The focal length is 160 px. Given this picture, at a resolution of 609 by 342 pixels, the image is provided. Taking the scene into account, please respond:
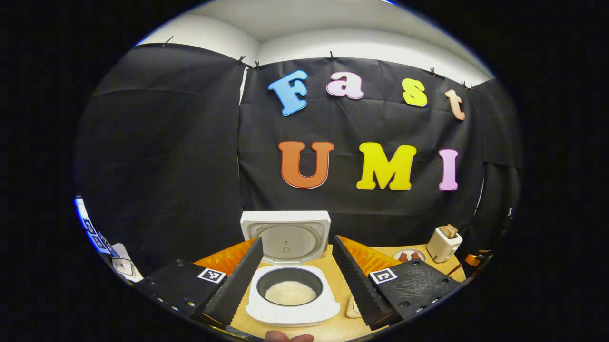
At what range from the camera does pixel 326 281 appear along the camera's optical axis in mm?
338

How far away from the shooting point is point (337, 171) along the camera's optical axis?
2.615ft

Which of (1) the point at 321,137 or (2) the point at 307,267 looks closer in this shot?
(2) the point at 307,267

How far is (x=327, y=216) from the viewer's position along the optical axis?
36.4 cm

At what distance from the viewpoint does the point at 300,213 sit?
36.5cm

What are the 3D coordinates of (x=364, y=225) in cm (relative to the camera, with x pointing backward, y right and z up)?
(-76.6, 34.6, -33.7)

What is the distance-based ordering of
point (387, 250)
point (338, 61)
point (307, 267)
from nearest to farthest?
1. point (307, 267)
2. point (387, 250)
3. point (338, 61)

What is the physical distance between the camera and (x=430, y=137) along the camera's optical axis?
1.988 feet

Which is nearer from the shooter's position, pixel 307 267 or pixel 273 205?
pixel 307 267

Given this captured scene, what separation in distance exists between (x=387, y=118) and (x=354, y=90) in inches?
10.05

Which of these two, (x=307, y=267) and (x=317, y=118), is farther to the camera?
(x=317, y=118)

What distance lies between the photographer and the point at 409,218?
27.60 inches

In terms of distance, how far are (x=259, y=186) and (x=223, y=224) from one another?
1.139 feet

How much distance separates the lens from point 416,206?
2.241 ft

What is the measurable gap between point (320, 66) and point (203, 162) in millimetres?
942

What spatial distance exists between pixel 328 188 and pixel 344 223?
25.0 cm

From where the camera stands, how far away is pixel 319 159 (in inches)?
32.06

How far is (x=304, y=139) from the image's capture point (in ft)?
2.70

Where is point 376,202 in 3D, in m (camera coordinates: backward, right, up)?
(-0.752, 0.400, -0.180)

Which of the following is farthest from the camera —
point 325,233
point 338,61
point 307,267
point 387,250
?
point 338,61

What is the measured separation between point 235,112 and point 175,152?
459mm

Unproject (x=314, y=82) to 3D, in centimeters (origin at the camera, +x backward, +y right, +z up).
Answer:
(-75.6, 6.6, 61.9)

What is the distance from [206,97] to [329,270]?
1.16 m
